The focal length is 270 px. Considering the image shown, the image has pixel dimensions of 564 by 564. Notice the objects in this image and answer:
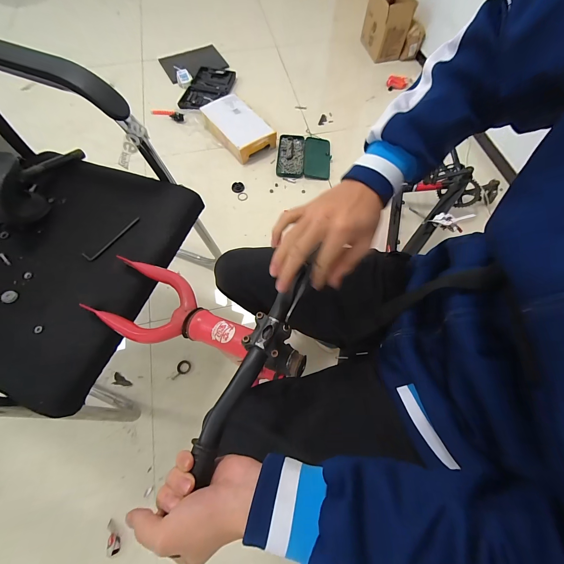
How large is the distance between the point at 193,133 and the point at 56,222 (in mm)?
961

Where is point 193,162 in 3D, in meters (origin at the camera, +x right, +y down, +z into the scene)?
(-0.413, -0.557, 1.261)

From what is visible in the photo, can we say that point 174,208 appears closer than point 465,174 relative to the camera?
Yes

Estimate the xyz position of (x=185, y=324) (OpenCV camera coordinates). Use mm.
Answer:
(-141, 62, 393)

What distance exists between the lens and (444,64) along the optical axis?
30.5cm

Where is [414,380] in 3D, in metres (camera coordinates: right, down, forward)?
(0.173, 0.129, 0.353)

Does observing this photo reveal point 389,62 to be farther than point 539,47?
Yes

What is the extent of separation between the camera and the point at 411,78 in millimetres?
1517

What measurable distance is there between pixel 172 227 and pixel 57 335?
10.65 inches

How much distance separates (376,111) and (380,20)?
1.769 feet

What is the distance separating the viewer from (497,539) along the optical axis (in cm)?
19.6

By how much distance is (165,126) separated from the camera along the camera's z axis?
129.1 centimetres

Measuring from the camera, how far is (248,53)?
5.293 ft

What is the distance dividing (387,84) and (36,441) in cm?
212.8

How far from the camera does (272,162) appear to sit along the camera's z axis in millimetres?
1250

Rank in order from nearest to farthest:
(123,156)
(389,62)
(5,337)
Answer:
1. (5,337)
2. (123,156)
3. (389,62)

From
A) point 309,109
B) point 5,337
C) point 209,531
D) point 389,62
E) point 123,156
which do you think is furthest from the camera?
point 389,62

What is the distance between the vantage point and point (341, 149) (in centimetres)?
126.9

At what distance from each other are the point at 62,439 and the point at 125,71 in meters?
1.622

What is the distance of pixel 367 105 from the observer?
4.747 ft

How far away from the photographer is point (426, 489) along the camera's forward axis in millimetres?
221

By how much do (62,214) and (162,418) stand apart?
0.614 m

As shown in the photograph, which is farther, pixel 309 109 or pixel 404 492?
pixel 309 109
